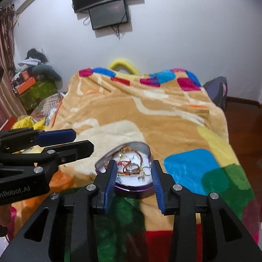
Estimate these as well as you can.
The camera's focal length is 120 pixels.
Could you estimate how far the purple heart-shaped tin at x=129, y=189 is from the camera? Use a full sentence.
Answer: Judging by eye, the purple heart-shaped tin at x=129, y=189 is 16 cm from the camera.
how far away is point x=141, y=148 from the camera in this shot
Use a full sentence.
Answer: Point x=141, y=148 lies at roughly 23 cm from the camera.
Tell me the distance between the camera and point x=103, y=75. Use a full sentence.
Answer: Point x=103, y=75 sits 63 cm from the camera.
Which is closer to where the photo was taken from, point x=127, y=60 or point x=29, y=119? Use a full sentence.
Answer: Comparing point x=127, y=60 with point x=29, y=119, the nearer to the camera is point x=29, y=119.
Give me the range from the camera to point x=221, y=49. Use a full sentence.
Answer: Seen from the camera, point x=221, y=49 lies at a depth of 87 cm.
